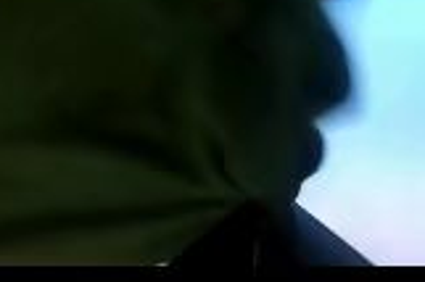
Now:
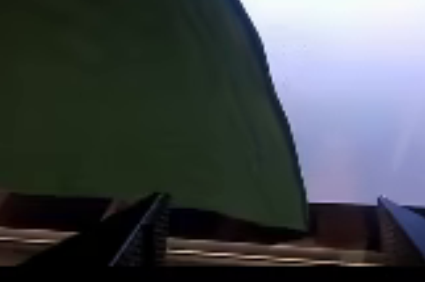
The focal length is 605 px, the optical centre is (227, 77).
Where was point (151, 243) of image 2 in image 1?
on the gripper
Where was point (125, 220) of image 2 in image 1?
on the gripper
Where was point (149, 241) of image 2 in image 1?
on the gripper
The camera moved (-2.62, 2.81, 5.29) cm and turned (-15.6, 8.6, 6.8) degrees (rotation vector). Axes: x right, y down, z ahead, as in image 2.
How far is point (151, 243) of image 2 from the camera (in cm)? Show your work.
In image 1: it moves with the camera, so can't triangulate
Depth by eye ≈ 14.6 cm
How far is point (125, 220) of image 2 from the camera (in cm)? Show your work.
In image 1: it moves with the camera, so can't triangulate
Depth by eye ≈ 14.1 cm
